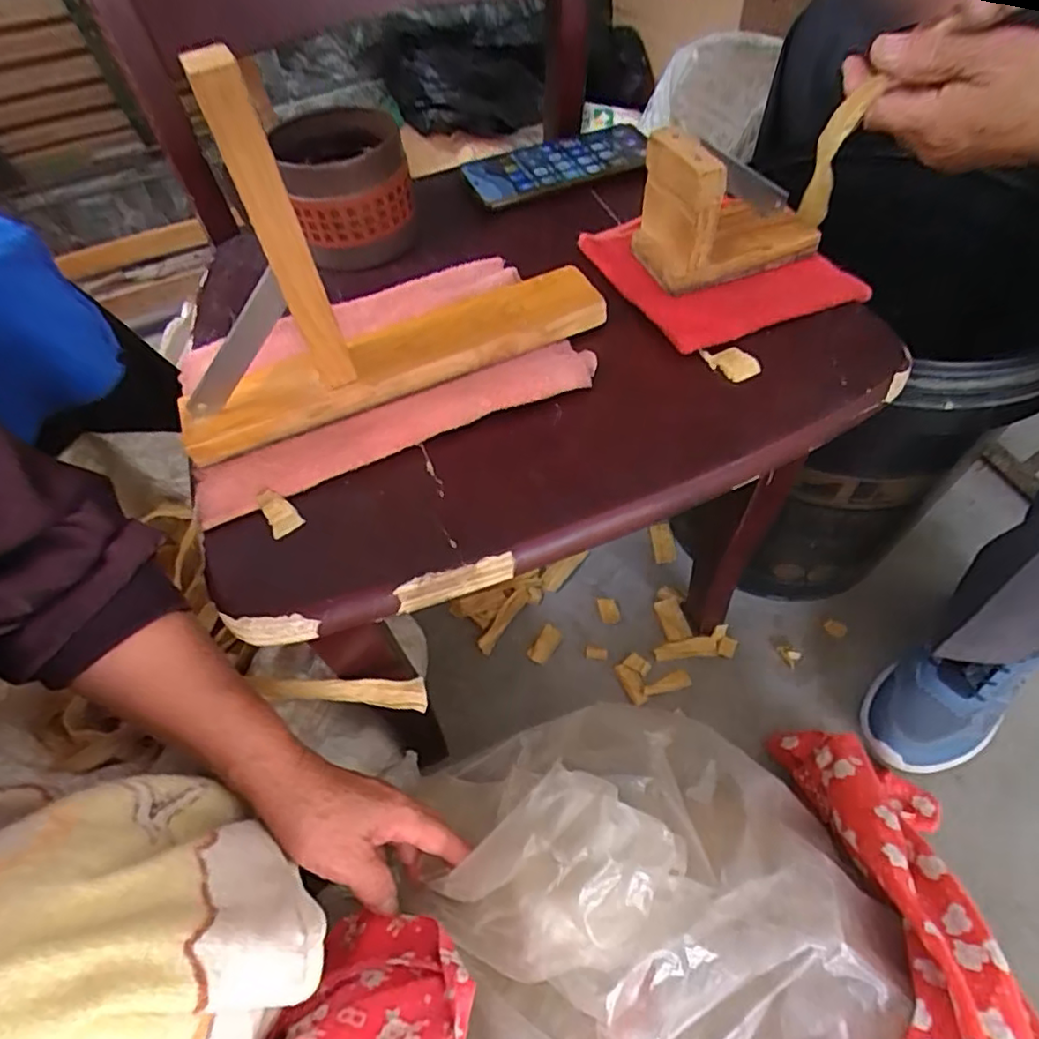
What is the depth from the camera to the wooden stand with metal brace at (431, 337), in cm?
32.2
